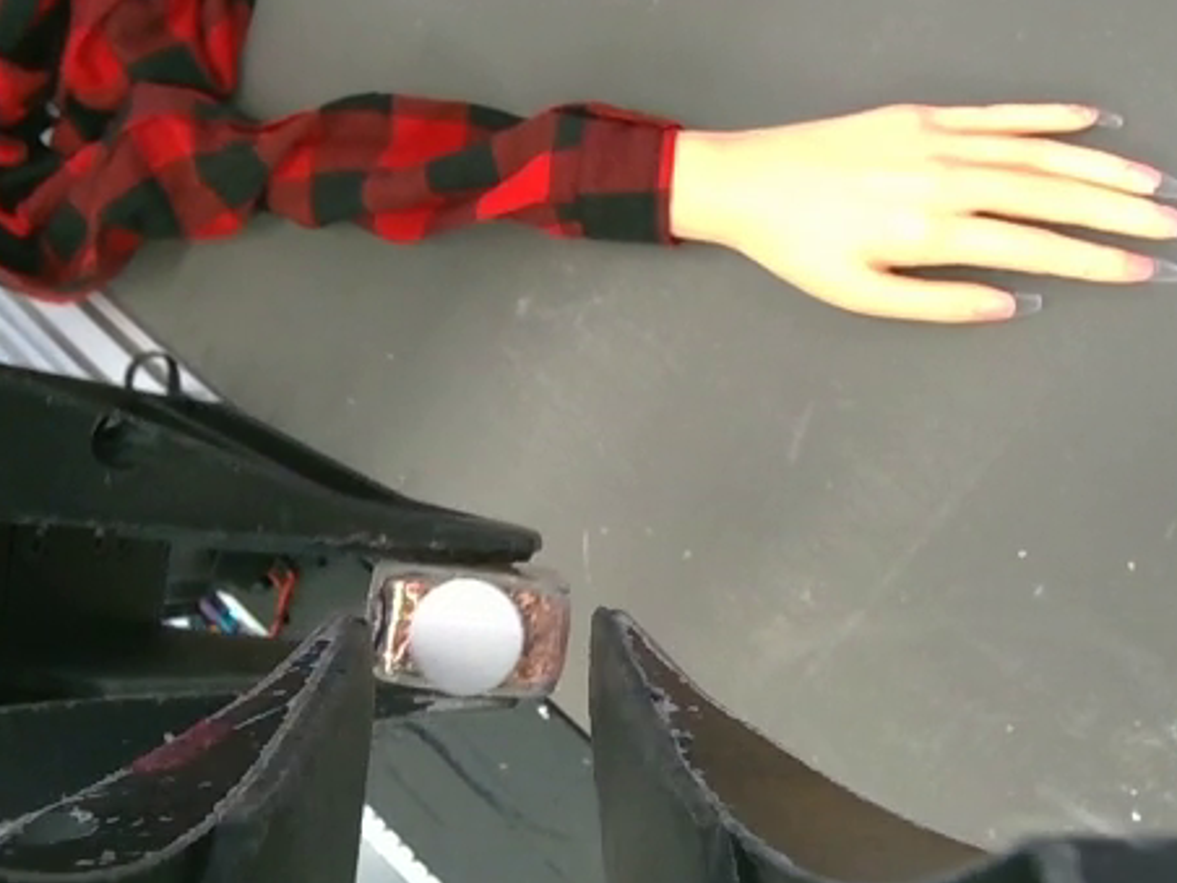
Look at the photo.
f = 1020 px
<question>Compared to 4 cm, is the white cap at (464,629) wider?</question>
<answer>Nope.</answer>
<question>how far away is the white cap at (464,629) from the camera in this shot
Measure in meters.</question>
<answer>0.168 m.</answer>
